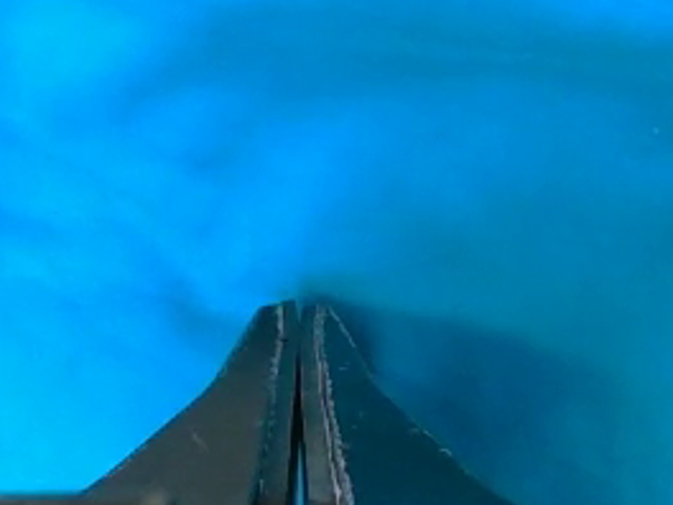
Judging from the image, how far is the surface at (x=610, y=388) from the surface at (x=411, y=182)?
4.0 centimeters.
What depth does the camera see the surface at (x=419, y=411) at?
15.6 centimeters.
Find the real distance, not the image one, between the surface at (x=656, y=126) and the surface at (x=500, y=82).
2.0 centimeters.
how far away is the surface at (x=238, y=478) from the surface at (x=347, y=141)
6.9 centimeters.
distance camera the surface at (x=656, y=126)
12.6 centimeters.
